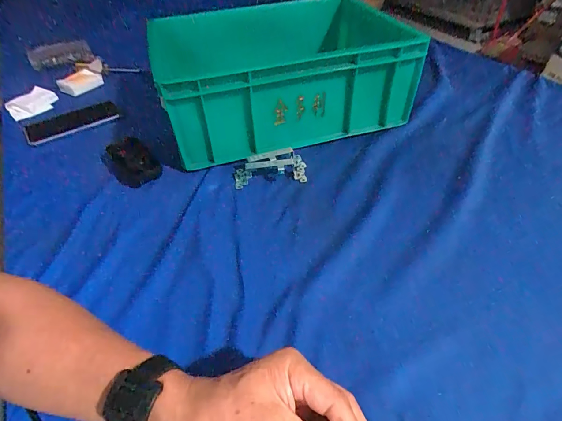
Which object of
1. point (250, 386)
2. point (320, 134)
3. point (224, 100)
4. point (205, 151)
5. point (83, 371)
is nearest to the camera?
point (250, 386)

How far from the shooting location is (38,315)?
0.964 ft

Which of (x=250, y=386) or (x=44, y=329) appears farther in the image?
(x=44, y=329)

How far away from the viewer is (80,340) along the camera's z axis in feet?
0.925

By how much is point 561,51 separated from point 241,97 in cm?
216.3

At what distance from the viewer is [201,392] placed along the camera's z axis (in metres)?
0.240

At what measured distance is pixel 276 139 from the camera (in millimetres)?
558

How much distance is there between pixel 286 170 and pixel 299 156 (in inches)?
1.66

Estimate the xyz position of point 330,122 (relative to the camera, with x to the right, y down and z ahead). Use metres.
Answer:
(0.081, -0.144, 0.563)

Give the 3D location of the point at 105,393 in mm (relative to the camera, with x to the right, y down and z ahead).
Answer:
(-131, 136, 257)

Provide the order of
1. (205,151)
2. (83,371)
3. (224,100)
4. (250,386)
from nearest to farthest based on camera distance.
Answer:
(250,386) → (83,371) → (224,100) → (205,151)

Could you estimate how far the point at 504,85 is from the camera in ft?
2.292

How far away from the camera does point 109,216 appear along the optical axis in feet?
2.049

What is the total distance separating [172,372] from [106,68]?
0.757 metres

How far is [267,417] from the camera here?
0.729 ft

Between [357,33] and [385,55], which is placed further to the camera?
[357,33]

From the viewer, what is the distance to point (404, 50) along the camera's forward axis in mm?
495

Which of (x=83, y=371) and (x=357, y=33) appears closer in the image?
(x=83, y=371)

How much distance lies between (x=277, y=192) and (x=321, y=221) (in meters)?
0.080

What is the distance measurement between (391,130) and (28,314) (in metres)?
0.556

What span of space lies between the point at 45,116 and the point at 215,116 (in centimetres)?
40.7

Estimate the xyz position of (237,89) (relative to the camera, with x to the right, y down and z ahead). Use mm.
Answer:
(-58, -163, 464)

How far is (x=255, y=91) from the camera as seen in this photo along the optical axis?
0.477 m
